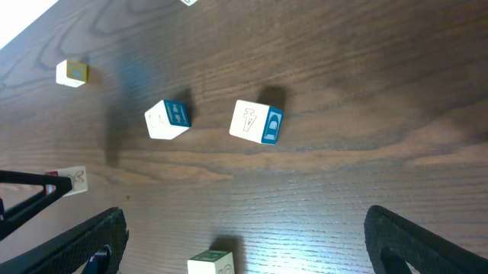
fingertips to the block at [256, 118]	4.3 in
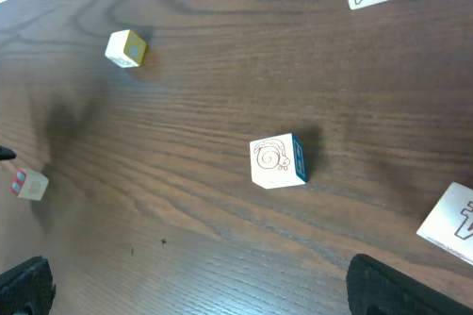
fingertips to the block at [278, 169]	5.0 in
